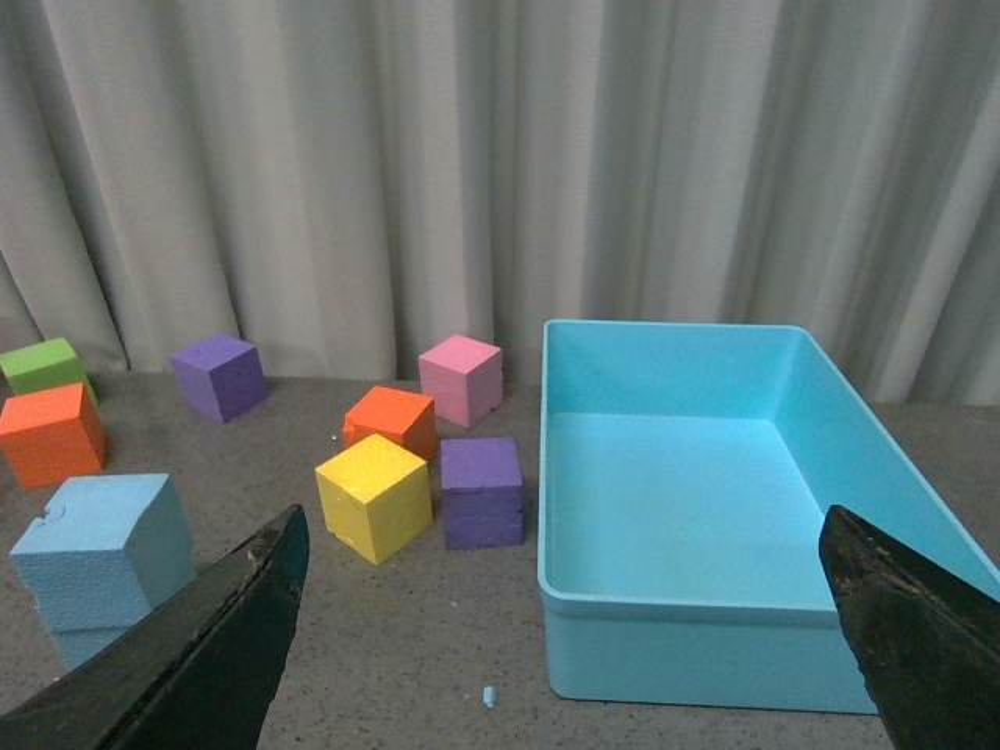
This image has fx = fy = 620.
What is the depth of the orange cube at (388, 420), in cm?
53.5
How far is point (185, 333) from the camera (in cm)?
68.3
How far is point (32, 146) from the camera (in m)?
0.59
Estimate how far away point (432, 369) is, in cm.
61.6
